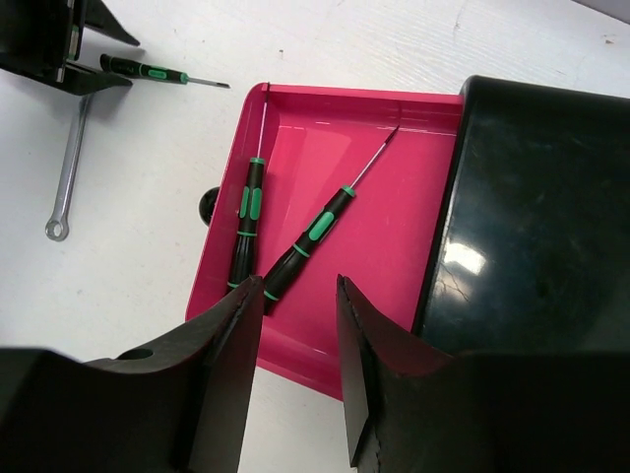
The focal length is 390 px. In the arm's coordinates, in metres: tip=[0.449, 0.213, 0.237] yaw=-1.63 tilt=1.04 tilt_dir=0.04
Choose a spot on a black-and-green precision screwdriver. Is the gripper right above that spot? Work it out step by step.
Black-and-green precision screwdriver: pixel (287, 268)
Going straight down, the gripper lands at: (330, 290)
Error right in the picture ~ -0.026 m
Error up in the picture ~ 0.014 m
Picture right, in the arm's axes = (cos(yaw), sin(yaw)) = (cos(-1.63), sin(-1.63)) = (-0.059, -0.998)
Picture up, in the arm's axes = (-sin(yaw), cos(yaw)) = (0.998, -0.059)
Move = error right * picture right + error up * picture up = -0.026 * (-0.059, -0.998) + 0.014 * (0.998, -0.059) = (0.016, 0.025) m
New position = tip + move = (0.449, 0.213) + (0.016, 0.025) = (0.465, 0.238) m
Length of the move = sqrt(0.016**2 + 0.025**2) = 0.030 m
Lined up (within 0.02 m)? 0.030 >= 0.02, so no
